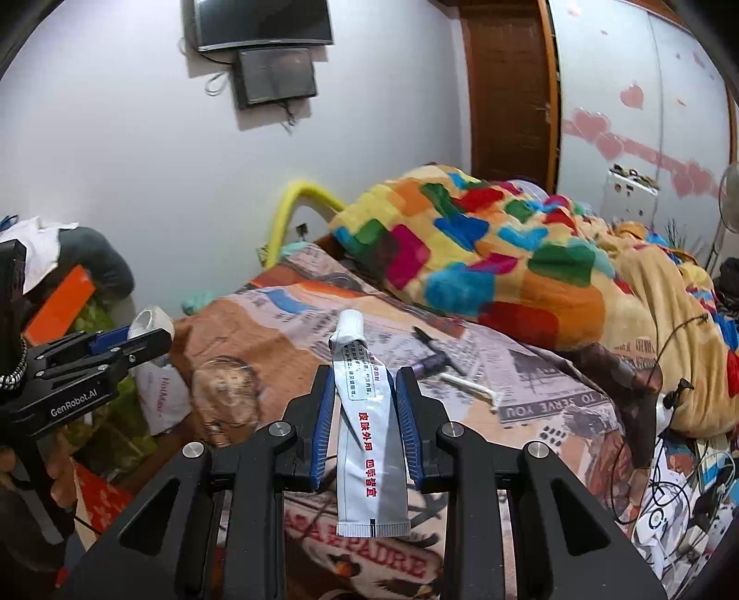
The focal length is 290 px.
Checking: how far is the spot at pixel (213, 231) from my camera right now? From the lens, the spot at pixel (213, 231) is about 1112 mm away.
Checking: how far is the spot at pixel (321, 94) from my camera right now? From the lens, the spot at pixel (321, 94) is about 1194 mm away.
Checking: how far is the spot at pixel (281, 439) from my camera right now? From the lens, the spot at pixel (281, 439) is about 71 mm away.
